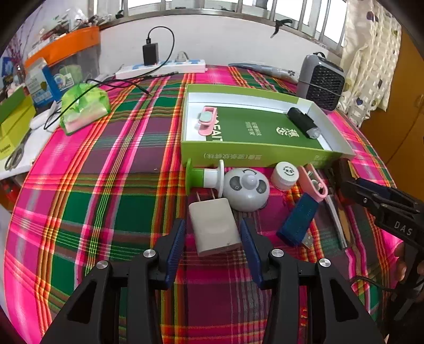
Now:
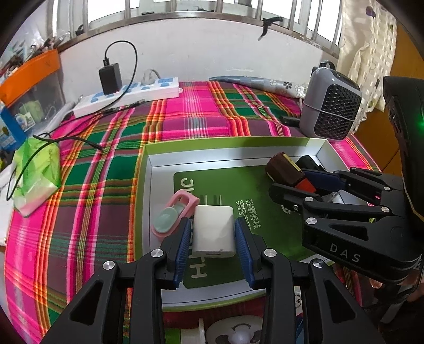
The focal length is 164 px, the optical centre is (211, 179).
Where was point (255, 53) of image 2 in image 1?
[267, 49]
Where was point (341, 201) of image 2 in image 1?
[326, 142]
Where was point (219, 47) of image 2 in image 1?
[237, 41]
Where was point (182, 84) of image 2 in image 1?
[207, 66]
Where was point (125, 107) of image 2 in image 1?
[162, 75]
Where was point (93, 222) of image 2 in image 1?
[141, 126]
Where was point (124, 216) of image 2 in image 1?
[168, 122]
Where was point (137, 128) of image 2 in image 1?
[175, 85]
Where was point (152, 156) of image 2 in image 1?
[191, 94]
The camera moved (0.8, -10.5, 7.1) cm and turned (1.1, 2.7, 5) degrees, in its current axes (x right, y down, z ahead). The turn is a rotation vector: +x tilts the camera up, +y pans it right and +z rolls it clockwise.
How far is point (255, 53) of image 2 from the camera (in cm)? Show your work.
In image 1: (267, 49)
Lens distortion: too large to triangulate
Depth: about 42.2 cm
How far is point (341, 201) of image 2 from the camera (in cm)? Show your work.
In image 1: (326, 142)
Lens distortion: too large to triangulate
Depth: about 16.5 cm
